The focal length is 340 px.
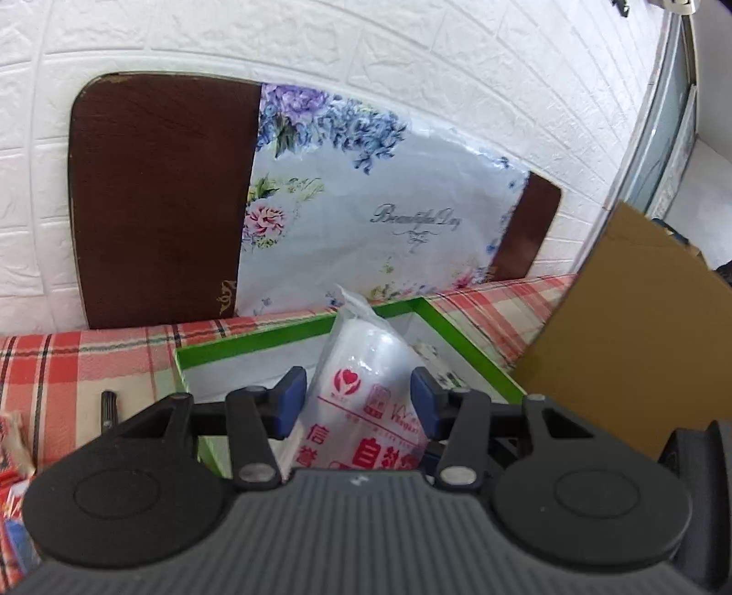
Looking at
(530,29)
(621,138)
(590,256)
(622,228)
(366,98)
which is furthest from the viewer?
(621,138)

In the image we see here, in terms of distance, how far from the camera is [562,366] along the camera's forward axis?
29.9 cm

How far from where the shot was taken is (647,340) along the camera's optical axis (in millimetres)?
215

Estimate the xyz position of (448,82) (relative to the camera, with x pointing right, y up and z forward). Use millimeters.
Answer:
(112, 262, 352)

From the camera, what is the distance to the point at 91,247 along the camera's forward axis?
238 mm

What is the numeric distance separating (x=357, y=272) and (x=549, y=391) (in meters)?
0.271

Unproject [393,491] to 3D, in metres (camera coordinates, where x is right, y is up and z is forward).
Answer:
(0.007, -0.037, 0.057)

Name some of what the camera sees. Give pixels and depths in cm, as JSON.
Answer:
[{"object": "cardboard sheet", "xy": [641, 348], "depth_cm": 22.1}, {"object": "red plaid cloth", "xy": [92, 362], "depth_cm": 24.6}, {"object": "black pen", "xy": [109, 408], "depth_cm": 21.0}, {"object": "floral bag", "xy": [366, 215], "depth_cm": 38.5}, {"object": "green-rimmed box", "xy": [256, 339], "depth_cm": 26.2}]

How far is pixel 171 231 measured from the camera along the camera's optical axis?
274 mm

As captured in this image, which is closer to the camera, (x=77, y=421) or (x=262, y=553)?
(x=262, y=553)

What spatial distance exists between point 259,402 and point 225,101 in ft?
0.813

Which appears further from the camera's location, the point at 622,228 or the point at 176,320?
the point at 176,320

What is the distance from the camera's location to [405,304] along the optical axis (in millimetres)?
372

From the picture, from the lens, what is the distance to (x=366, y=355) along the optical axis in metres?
0.137

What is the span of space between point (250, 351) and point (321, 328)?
69mm

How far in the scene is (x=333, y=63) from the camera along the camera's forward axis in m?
0.274

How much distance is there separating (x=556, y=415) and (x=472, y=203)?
0.448 metres

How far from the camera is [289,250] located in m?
0.356
